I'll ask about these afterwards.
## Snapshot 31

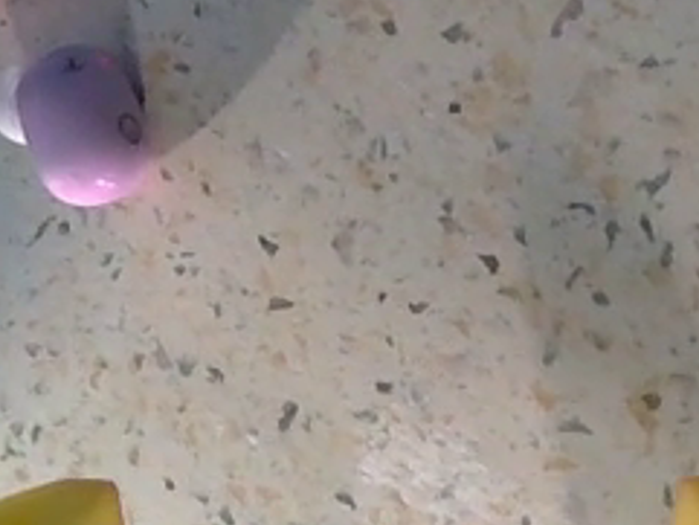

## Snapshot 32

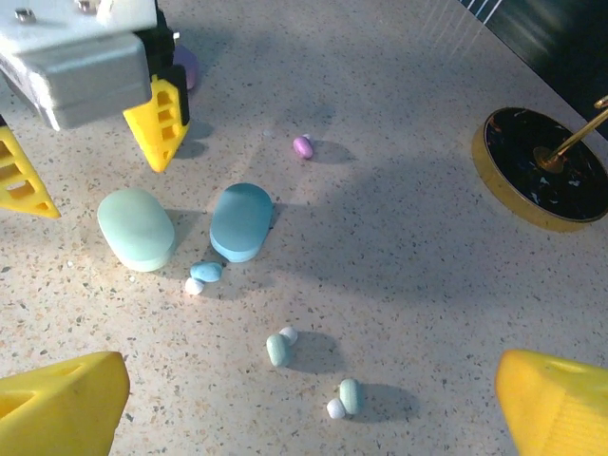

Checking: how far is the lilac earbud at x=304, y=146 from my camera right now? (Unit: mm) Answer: About 330 mm.
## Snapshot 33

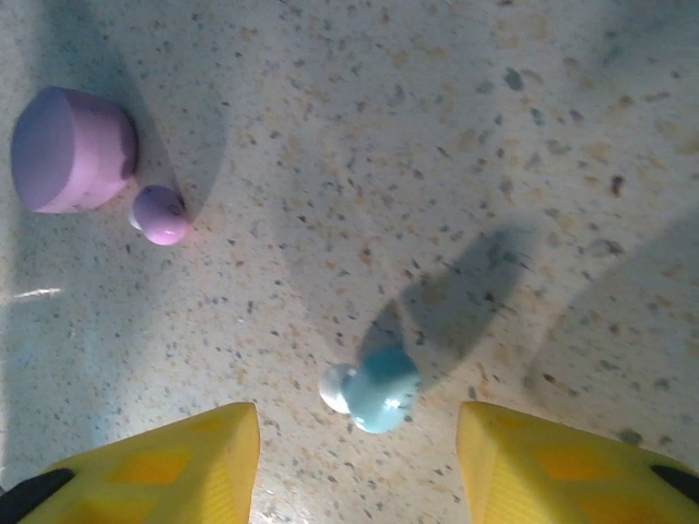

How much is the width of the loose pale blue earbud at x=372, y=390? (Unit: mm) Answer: About 18 mm.
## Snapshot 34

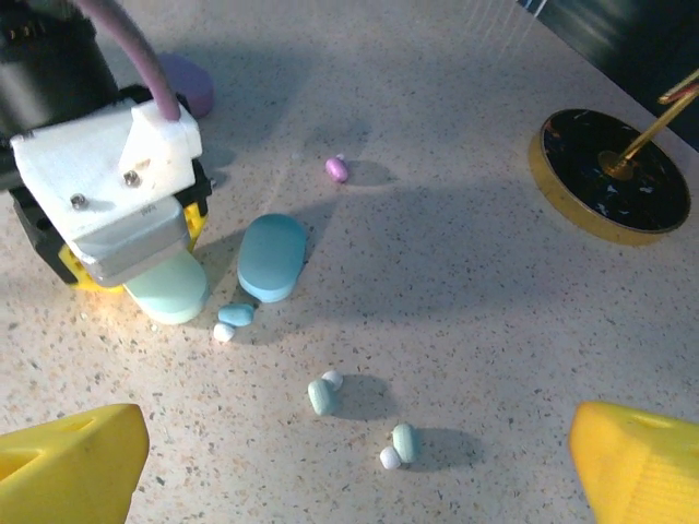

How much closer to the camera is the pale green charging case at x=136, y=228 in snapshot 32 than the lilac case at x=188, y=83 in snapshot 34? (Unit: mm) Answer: 89 mm.
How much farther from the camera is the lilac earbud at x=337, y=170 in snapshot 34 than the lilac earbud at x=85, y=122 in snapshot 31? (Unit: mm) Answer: 192 mm.
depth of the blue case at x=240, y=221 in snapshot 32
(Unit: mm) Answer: About 263 mm.
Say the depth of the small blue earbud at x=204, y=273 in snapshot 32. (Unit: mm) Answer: About 251 mm.
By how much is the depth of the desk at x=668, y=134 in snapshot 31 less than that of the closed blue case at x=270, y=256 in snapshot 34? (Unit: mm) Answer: 150 mm.
